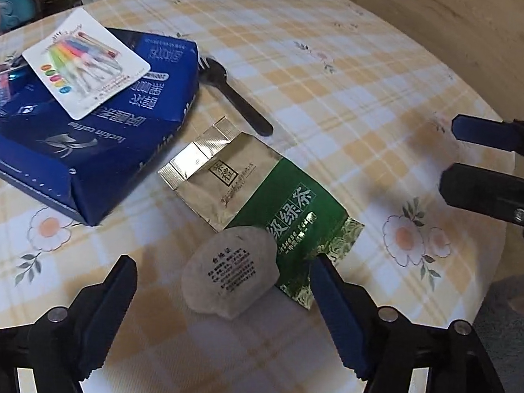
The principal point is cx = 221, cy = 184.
Prompt: In the camera's frame, with x right, y down, z forward, what is the (x, y, z) position of the green tea pouch in cm?
Response: (2.1, 0.9, 14.8)

Prompt: Taking the camera as the origin, where is the round white packet? Express it as x, y, z in cm along x right, y down, z forward.
Response: (0.4, 4.3, 12.5)

